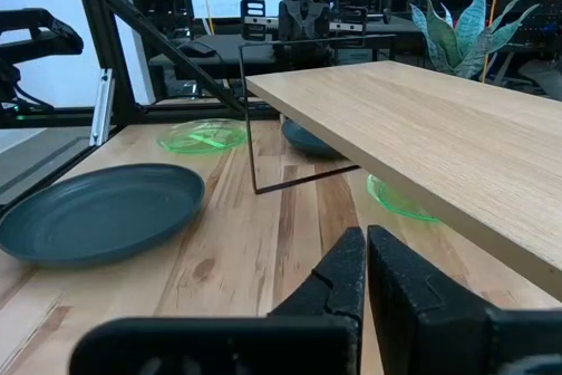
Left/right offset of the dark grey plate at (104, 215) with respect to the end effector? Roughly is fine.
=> It's 11 inches to the left.
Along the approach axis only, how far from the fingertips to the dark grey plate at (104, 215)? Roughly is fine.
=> The dark grey plate at (104, 215) is 11 inches ahead.
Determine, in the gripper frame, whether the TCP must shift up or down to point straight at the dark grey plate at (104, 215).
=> In the gripper frame, pointing straight at the dark grey plate at (104, 215) requires the gripper to move down.
